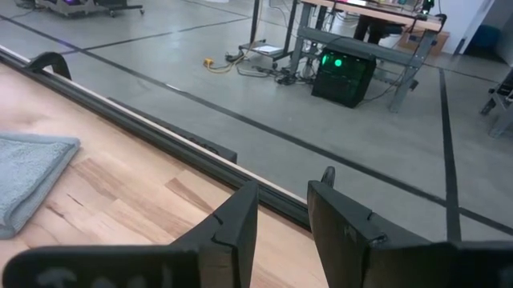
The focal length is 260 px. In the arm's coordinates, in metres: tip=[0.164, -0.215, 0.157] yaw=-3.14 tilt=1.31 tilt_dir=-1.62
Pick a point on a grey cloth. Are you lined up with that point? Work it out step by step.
Grey cloth: pixel (36, 155)
Where the gripper would land if it went straight down: below the image
Gap right in the image ≈ -0.263 m
Gap up in the image ≈ 0.176 m
Image right, in the arm's axes = (cos(yaw), sin(yaw)) = (cos(-3.14), sin(-3.14)) = (-1.000, -0.002)
Image up, in the arm's axes = (-sin(yaw), cos(yaw)) = (0.002, -1.000)
Move = gap right * image right + gap up * image up = -0.263 * (-1.000, -0.002) + 0.176 * (0.002, -1.000) = (0.263, -0.175) m
Target = tip + move = (0.164, -0.215) + (0.263, -0.175) = (0.427, -0.390) m
Length of the move = sqrt(0.263^2 + (-0.175)^2) = 0.316 m
Lined up (within 0.02 m)? 0.316 >= 0.02, so no
